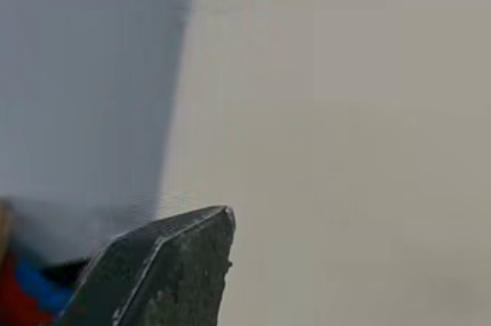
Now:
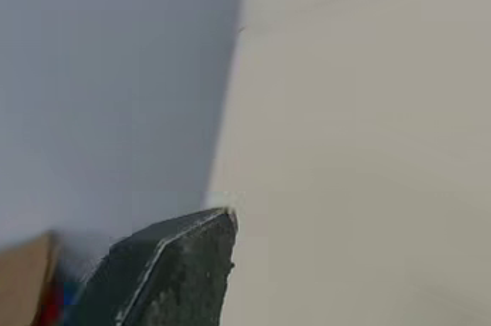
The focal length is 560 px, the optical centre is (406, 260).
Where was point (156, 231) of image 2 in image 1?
on the gripper
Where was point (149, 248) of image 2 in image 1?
on the gripper
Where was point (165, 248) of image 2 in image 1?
on the gripper
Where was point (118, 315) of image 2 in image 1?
on the gripper
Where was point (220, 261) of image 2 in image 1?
on the gripper
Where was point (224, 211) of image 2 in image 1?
on the gripper
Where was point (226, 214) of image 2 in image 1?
on the gripper
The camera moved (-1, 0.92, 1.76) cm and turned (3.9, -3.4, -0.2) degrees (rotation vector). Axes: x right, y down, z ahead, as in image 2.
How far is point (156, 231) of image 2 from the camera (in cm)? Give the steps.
Same point in image 1: it moves with the camera, so can't triangulate
Estimated depth ≈ 7.7 cm
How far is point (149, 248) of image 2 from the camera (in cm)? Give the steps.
Same point in image 1: it moves with the camera, so can't triangulate
Estimated depth ≈ 7.0 cm
